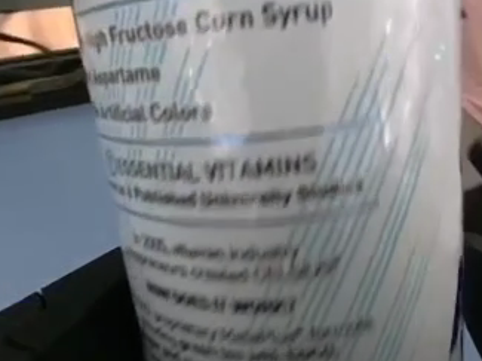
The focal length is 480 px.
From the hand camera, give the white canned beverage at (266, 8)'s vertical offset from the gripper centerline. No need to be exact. Up by 5 cm.
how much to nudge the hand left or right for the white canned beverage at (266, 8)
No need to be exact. Left by 1 cm.
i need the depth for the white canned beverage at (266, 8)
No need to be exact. 6 cm.
